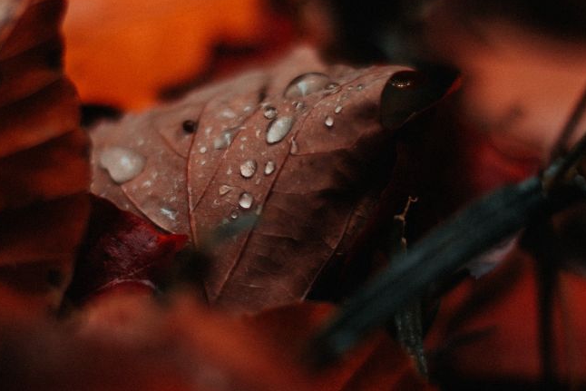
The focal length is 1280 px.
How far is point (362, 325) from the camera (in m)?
0.15
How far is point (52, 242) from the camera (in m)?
0.17
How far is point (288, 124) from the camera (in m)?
0.18
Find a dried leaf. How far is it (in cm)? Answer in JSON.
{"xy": [256, 171], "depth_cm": 18.0}
